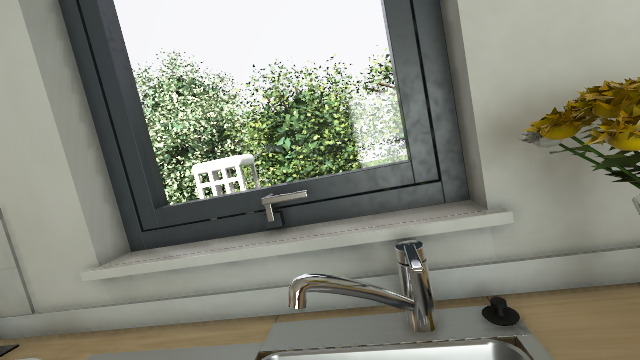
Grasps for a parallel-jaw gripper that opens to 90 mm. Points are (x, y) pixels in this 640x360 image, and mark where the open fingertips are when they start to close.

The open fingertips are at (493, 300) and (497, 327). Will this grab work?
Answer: No

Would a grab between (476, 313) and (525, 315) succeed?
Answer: Yes

